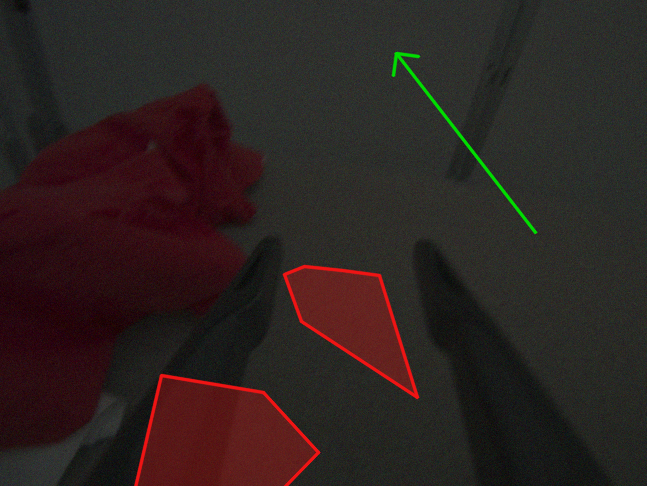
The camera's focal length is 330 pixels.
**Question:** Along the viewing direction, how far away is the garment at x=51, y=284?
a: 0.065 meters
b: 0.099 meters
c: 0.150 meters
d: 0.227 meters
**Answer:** c

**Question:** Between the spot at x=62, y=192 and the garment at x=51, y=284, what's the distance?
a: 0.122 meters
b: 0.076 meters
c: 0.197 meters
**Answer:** b

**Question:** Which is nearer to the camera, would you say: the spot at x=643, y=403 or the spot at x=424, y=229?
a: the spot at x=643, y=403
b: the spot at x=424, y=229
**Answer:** a

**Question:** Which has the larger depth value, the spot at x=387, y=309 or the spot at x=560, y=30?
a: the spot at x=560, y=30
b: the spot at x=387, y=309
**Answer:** a

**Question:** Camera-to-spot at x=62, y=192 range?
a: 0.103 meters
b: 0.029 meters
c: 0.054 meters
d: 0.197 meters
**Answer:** d

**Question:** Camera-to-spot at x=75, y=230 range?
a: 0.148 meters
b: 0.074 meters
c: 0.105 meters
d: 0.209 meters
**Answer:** a

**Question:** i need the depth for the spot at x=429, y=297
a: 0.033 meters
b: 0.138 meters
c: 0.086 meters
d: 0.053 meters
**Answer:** c

